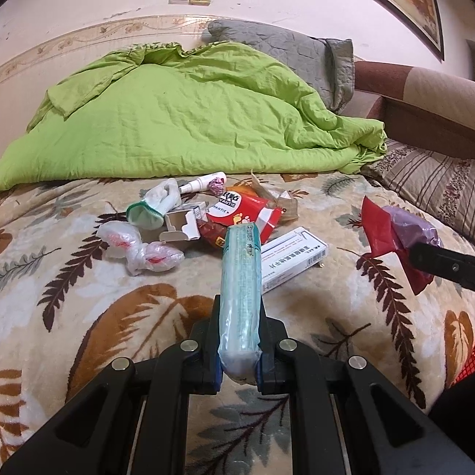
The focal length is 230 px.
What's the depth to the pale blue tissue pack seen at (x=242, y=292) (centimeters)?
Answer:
9.2 centimeters
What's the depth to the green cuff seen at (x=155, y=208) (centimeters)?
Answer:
24.2 centimeters
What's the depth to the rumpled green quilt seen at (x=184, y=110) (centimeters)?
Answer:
50.8 centimeters
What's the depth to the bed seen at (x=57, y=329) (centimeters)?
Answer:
14.8 centimeters
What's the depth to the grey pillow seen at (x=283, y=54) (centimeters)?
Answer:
63.3 centimeters
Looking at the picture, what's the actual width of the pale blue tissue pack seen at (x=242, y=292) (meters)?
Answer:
0.017 meters
